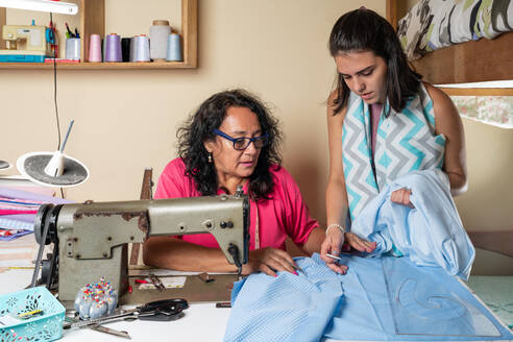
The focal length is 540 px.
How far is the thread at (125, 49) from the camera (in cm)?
304.1
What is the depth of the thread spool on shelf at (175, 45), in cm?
298.2
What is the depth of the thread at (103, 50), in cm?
305.8
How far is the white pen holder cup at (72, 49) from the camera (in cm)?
302.5
